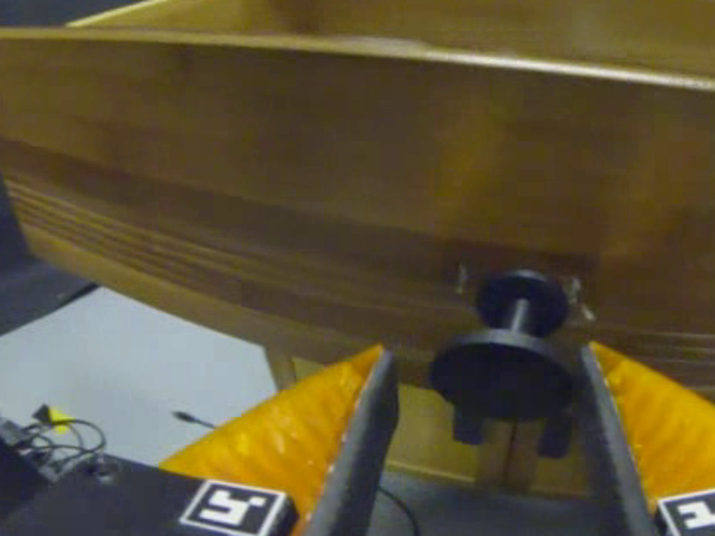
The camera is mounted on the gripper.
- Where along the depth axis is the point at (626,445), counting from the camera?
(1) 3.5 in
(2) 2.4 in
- 1
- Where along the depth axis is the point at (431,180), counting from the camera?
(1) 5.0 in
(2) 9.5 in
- 1
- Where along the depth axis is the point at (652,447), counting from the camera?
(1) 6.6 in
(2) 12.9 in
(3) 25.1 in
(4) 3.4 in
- 4
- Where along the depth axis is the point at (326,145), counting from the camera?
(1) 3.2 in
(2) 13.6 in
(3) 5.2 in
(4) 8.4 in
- 3
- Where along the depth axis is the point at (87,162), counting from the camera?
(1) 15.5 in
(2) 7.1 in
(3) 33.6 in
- 2
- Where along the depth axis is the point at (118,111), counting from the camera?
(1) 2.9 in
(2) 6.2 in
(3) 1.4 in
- 2
